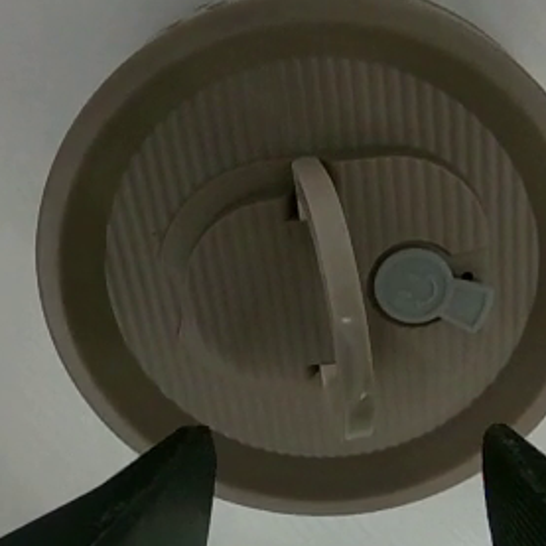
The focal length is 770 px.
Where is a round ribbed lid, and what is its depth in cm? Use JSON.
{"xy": [320, 223], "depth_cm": 13.2}
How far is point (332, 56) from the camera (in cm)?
13.8
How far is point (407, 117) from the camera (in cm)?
14.3
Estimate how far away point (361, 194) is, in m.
0.15
